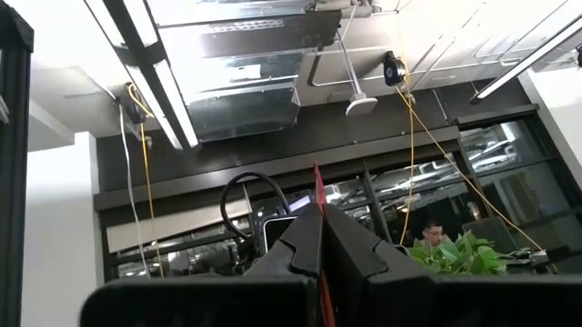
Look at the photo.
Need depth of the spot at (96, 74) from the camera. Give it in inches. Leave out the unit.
99.4
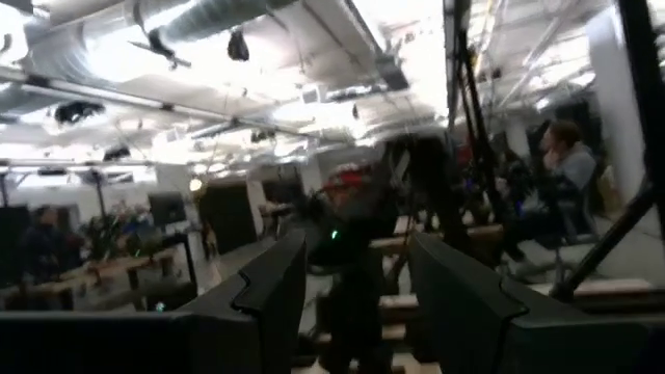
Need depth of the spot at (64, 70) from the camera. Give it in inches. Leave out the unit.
121.8
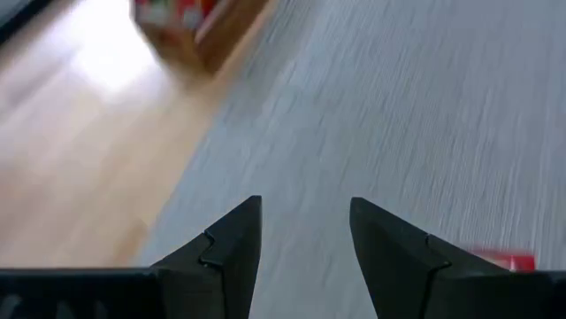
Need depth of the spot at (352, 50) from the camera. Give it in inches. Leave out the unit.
12.2
